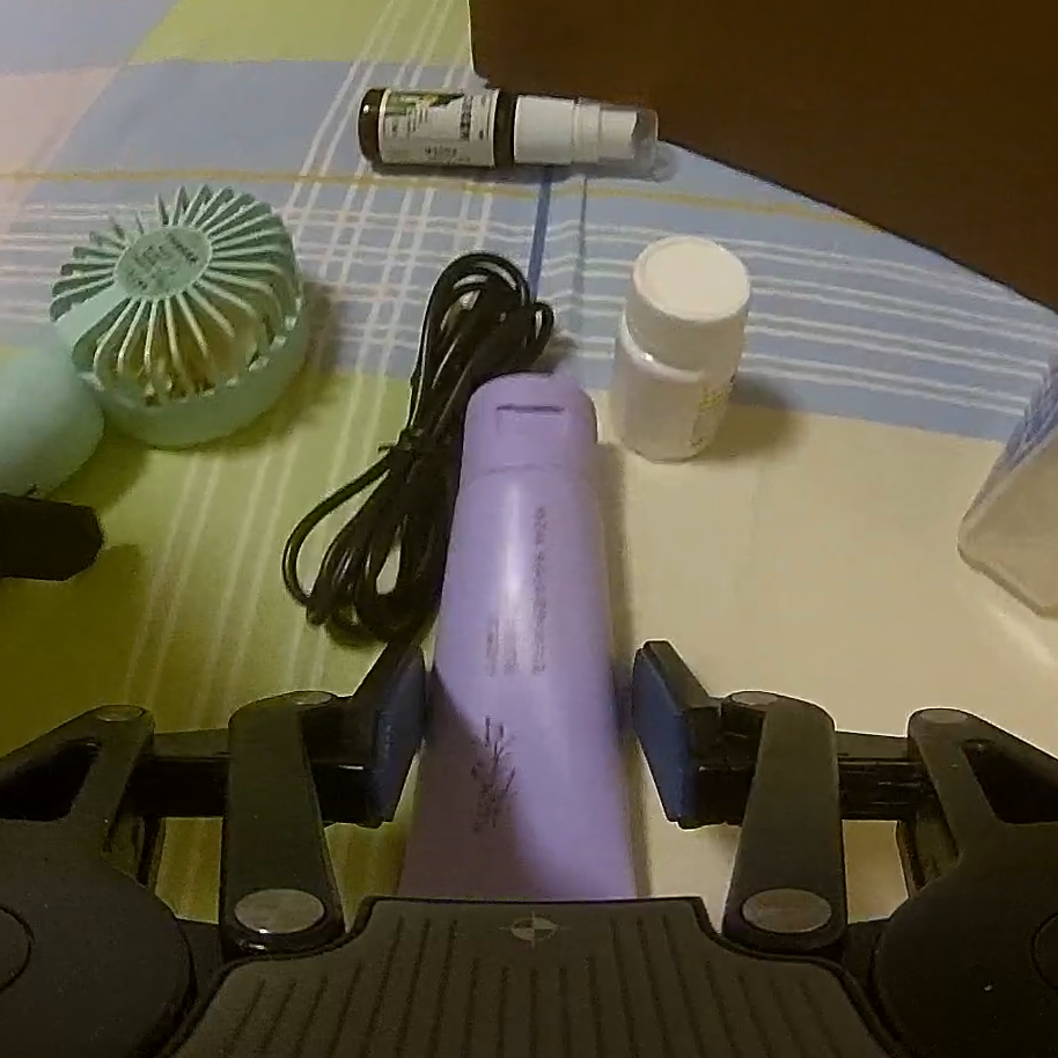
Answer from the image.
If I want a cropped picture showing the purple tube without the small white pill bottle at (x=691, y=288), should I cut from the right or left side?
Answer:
Right
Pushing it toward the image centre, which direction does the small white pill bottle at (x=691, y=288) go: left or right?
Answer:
Left
